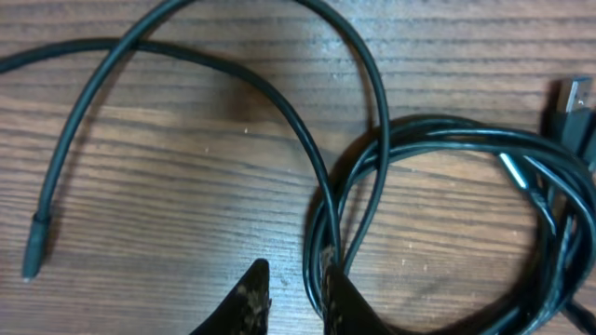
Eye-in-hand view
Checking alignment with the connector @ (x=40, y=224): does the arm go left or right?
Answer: Left
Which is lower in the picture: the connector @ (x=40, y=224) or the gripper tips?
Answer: The gripper tips
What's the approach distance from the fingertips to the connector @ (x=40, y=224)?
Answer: Around 3.2 centimetres
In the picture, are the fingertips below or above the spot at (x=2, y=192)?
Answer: Below
